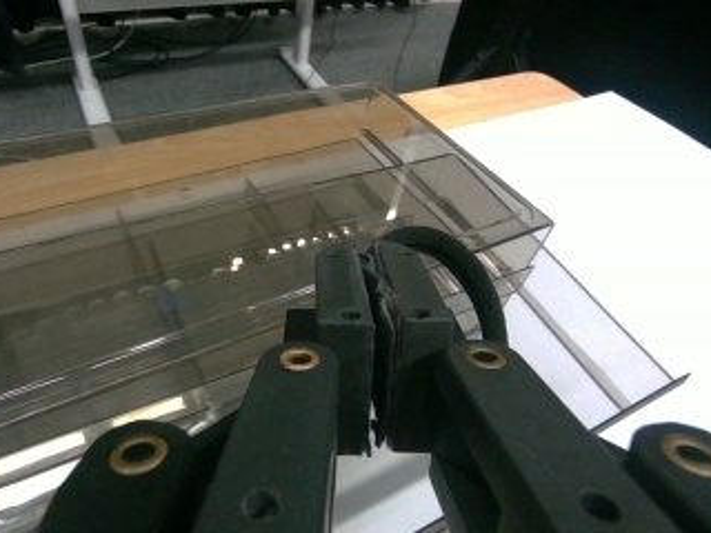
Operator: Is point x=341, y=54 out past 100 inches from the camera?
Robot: no
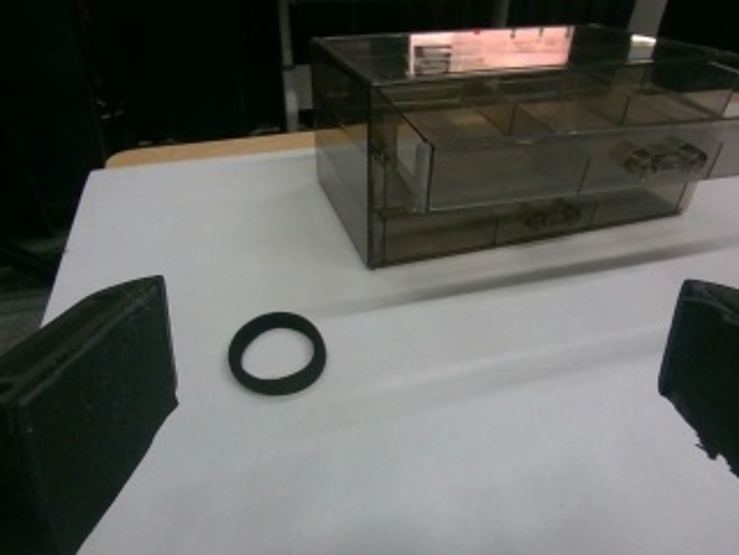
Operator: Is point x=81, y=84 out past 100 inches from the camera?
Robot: no
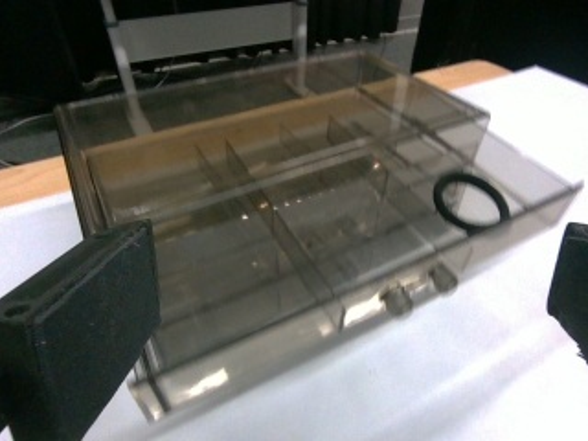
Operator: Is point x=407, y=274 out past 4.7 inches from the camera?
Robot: yes
